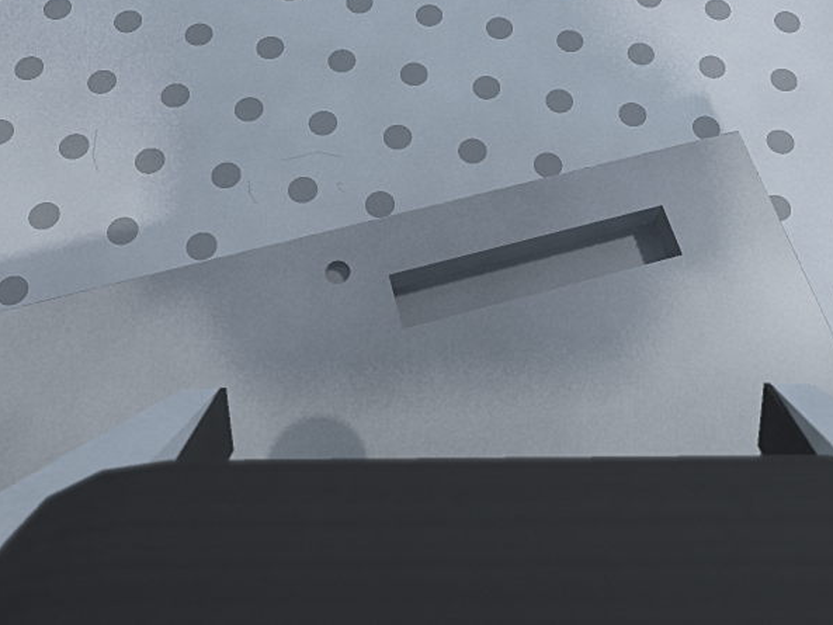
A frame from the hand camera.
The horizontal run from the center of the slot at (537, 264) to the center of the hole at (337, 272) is 1.7 in.
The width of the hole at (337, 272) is 0.2 in.
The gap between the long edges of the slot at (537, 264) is 0.5 in.
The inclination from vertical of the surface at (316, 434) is 90 deg.
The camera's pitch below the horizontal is 71 deg.
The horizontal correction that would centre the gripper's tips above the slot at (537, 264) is 1.7 in.
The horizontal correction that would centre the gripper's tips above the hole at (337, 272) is 2.0 in.
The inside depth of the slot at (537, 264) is 0.4 in.
